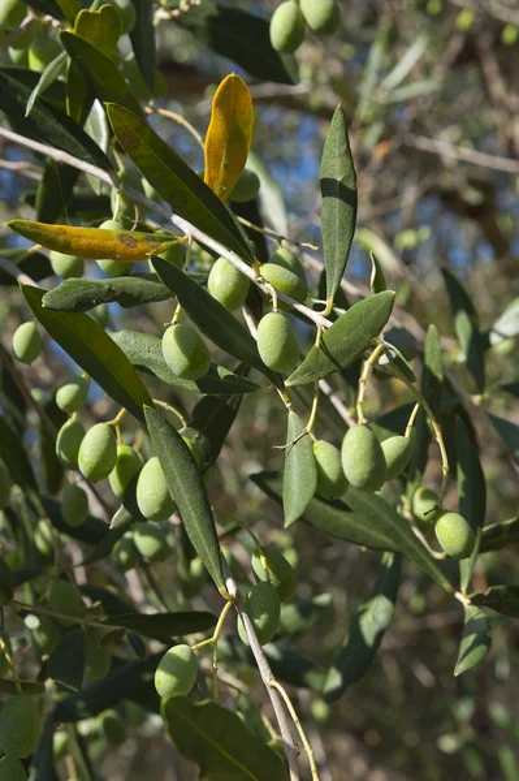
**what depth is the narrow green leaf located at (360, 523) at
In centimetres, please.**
46.1

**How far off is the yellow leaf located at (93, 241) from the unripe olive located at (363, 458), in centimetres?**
10.4

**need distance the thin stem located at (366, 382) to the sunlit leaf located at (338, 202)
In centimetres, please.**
5.7

